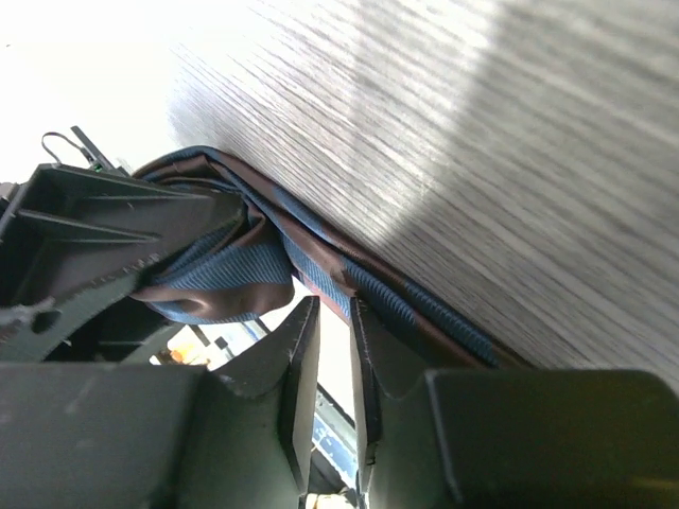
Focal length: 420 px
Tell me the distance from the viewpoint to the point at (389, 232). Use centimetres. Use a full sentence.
Relative to the camera, the point at (389, 232) sits at a depth of 11.1 centimetres.
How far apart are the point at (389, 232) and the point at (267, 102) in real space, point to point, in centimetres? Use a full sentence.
The real-world distance between the point at (389, 232) and the point at (267, 102) is approximately 5.1 centimetres.
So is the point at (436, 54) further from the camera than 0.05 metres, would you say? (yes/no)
Yes.
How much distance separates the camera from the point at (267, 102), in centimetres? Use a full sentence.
The distance between the lens and the point at (267, 102) is 11.8 centimetres.
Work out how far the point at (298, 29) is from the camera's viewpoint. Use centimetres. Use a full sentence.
Measured from the camera, the point at (298, 29) is 8.7 centimetres away.
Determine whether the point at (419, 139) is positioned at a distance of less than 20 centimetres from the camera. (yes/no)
Yes.
